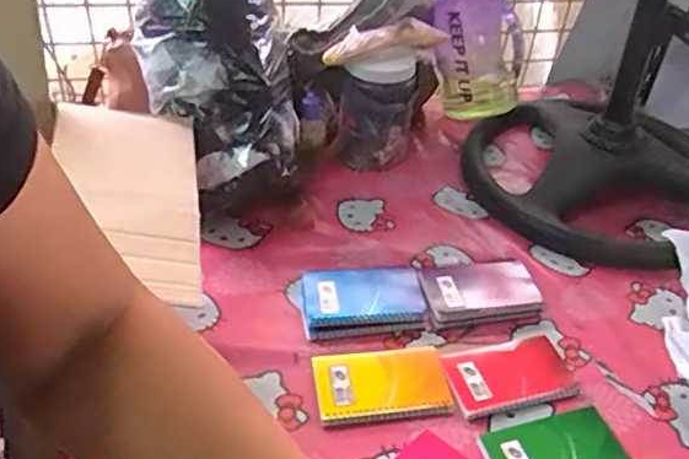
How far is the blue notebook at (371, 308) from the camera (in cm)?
79.2
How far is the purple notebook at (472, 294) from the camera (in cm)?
81.9
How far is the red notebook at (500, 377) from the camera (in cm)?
73.5
